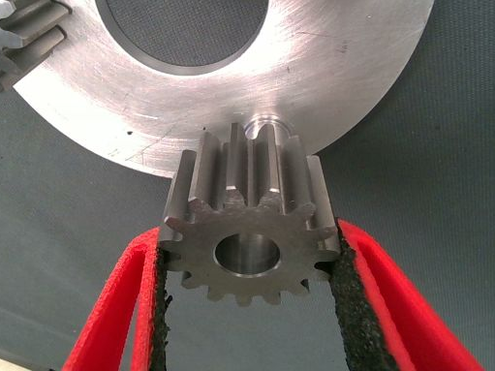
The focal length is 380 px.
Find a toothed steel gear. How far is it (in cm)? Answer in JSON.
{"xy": [232, 211], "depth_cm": 7.9}
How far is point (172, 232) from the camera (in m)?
0.09
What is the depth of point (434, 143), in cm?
13.1
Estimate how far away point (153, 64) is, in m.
0.12
